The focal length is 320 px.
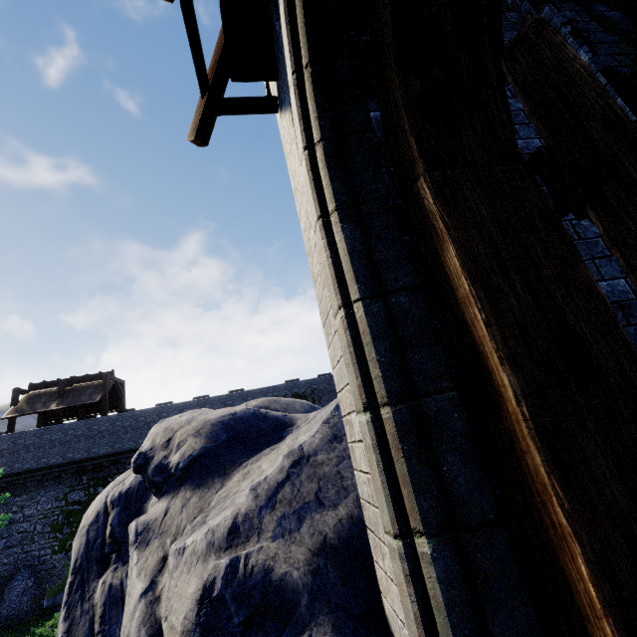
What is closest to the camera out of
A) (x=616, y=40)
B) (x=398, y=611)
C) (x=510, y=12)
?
(x=398, y=611)

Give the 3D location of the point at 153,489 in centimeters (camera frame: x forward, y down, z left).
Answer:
(360, 193, 186)

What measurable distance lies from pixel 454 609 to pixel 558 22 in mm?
5133

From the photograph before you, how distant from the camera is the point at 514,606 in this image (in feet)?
2.59

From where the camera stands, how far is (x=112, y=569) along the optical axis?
406 cm

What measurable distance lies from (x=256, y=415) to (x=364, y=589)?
2840mm

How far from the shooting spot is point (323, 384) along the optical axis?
24.7 m

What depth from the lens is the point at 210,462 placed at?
3660mm

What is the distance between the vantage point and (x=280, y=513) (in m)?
2.64

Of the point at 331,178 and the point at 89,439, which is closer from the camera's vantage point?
the point at 331,178

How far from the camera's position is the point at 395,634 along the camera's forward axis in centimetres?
189

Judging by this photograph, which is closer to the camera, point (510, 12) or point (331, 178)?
point (331, 178)

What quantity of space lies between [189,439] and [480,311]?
392 centimetres

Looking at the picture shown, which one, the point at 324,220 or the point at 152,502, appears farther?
the point at 152,502

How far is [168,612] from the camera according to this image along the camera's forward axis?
2275 millimetres

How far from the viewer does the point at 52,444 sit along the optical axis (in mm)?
21281

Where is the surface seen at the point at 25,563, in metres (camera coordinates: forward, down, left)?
(19.22, 14.80, 17.69)

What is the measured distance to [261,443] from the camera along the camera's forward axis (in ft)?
13.6

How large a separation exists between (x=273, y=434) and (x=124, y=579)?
245 centimetres

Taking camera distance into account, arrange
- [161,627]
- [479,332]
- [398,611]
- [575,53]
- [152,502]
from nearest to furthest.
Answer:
[479,332] < [575,53] < [398,611] < [161,627] < [152,502]

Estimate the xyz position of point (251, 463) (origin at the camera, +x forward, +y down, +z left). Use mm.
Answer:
(3619, 1646, 763)

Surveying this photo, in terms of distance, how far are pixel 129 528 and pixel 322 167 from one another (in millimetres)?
3759

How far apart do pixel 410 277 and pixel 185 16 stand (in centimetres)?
307
